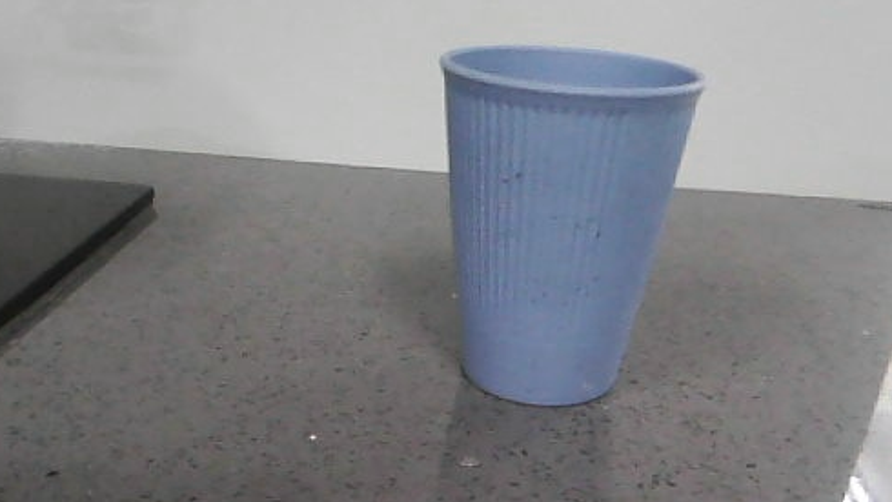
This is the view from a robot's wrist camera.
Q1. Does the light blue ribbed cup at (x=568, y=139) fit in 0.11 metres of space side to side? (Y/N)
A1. Y.

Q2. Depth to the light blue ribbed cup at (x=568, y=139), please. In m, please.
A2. 0.25 metres or so.

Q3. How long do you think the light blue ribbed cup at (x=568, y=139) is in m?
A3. Approximately 0.12 metres.

